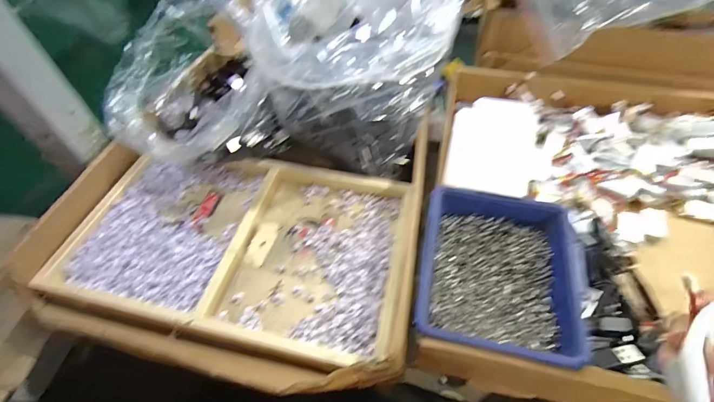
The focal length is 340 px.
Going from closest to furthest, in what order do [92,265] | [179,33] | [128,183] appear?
1. [92,265]
2. [128,183]
3. [179,33]

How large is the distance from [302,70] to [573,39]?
30.8cm

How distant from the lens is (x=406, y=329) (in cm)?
26.2

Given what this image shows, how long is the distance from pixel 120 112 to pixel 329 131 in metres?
0.227

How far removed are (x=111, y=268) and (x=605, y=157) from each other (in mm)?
542

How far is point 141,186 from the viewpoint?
0.395 meters

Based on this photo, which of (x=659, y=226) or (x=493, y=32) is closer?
(x=659, y=226)

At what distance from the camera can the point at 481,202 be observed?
0.329 meters

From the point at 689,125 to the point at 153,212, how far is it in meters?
0.631

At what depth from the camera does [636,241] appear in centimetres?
35.0

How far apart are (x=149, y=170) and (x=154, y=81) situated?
109mm

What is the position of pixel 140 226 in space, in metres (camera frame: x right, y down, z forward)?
(-0.228, 0.027, 0.362)

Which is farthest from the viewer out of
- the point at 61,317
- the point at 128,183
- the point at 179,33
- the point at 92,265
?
the point at 179,33

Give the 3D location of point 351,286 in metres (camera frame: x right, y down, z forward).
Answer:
(-0.005, 0.080, 0.322)

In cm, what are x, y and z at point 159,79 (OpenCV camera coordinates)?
(-24.4, -14.9, 42.4)

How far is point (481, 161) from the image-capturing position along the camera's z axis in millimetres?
413

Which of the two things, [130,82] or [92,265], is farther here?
[130,82]

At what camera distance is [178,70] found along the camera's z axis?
0.454 metres

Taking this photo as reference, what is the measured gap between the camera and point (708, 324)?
186 mm

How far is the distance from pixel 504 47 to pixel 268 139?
34.5 cm

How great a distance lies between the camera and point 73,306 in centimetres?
29.6

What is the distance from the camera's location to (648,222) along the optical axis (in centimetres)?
36.1

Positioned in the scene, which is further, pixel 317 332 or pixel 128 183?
pixel 128 183
